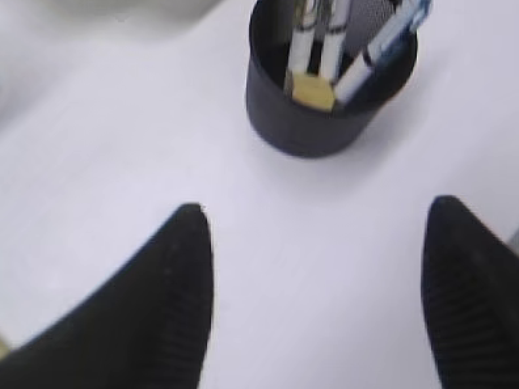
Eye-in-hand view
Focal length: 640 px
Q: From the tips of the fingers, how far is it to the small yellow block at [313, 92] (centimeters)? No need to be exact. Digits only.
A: 23
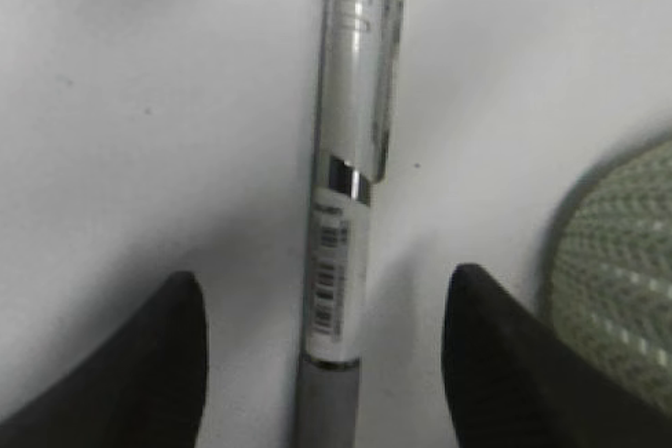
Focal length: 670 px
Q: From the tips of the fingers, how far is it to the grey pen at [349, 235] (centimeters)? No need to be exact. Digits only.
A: 2
